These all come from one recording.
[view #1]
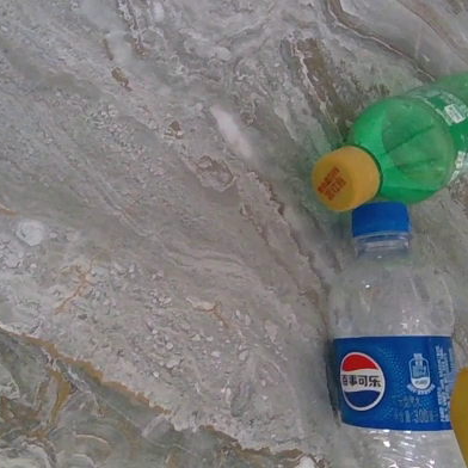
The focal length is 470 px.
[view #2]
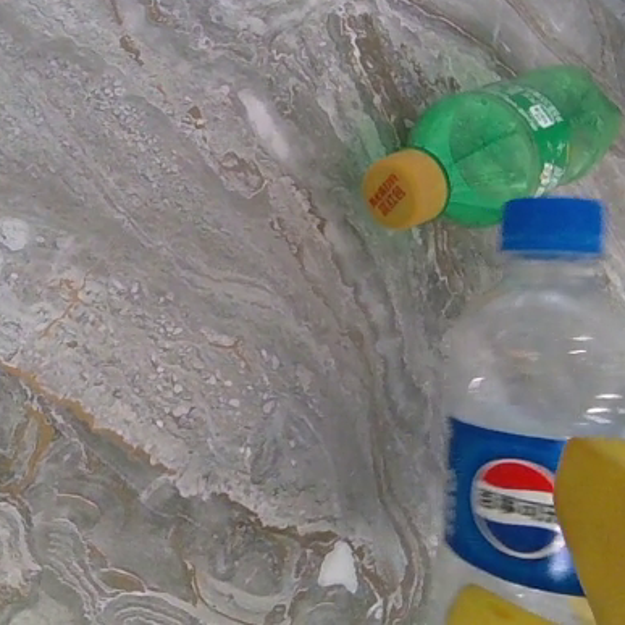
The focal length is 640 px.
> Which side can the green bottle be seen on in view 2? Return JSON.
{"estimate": "right"}
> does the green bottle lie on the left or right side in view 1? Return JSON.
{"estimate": "right"}
